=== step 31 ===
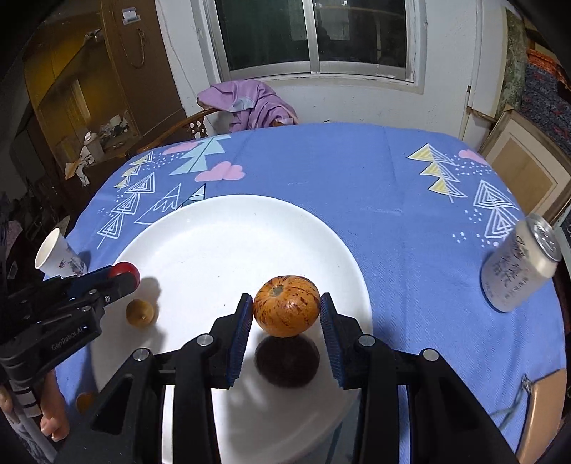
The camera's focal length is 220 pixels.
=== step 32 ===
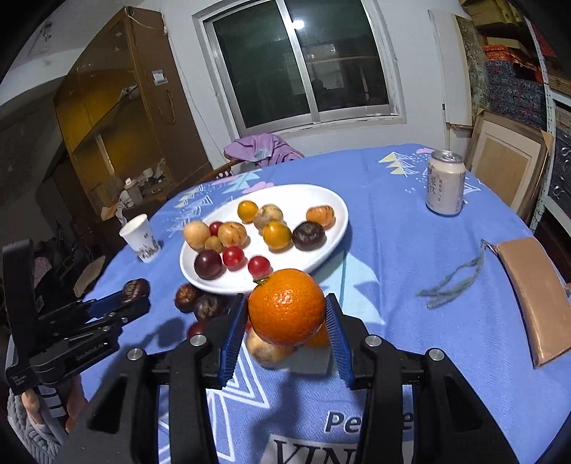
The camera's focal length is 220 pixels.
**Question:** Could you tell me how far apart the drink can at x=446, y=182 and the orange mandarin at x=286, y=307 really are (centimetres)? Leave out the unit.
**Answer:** 29.1

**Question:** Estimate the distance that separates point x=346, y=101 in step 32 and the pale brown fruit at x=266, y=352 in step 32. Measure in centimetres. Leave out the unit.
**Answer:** 150.1

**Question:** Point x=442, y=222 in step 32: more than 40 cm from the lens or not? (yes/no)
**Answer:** no

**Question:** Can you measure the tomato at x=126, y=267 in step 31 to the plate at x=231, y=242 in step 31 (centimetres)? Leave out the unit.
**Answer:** 10.9

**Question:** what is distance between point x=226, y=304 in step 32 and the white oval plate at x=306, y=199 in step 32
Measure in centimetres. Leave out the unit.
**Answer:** 22.3

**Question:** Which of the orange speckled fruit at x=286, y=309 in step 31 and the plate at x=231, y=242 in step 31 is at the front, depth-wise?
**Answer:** orange speckled fruit

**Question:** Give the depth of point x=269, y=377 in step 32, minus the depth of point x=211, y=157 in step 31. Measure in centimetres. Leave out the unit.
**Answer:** -18.5

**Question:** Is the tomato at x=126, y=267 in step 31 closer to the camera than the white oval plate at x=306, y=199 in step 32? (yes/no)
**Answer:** yes

